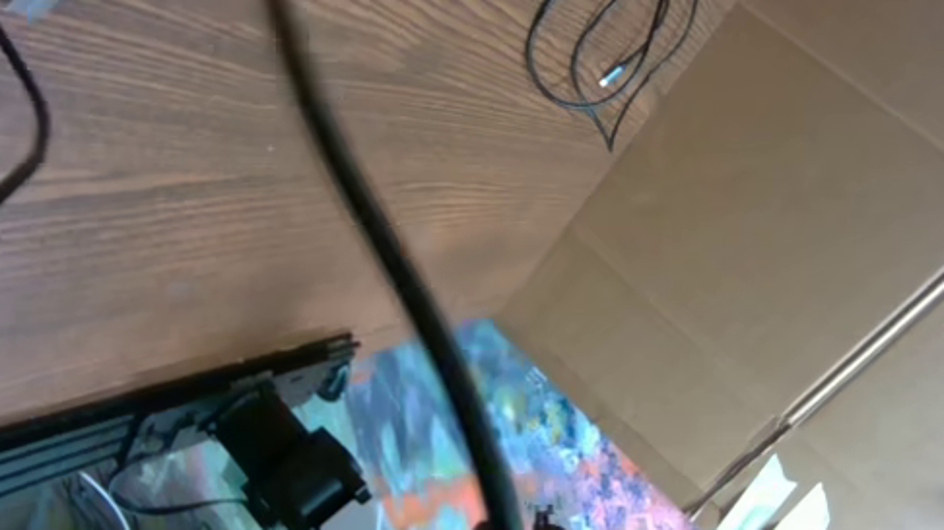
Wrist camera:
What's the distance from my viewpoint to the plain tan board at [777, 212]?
Roughly 841 millimeters.
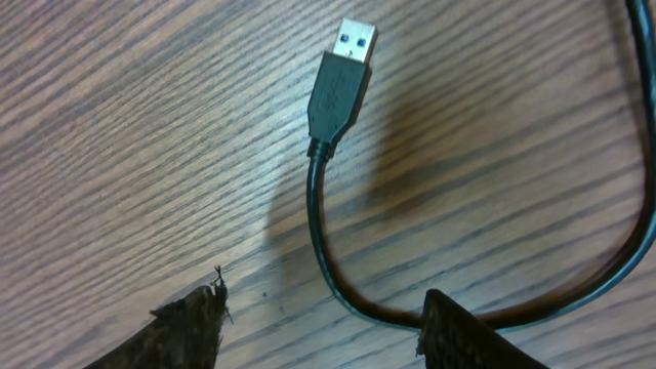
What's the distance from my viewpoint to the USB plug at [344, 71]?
Roughly 111 millimeters.
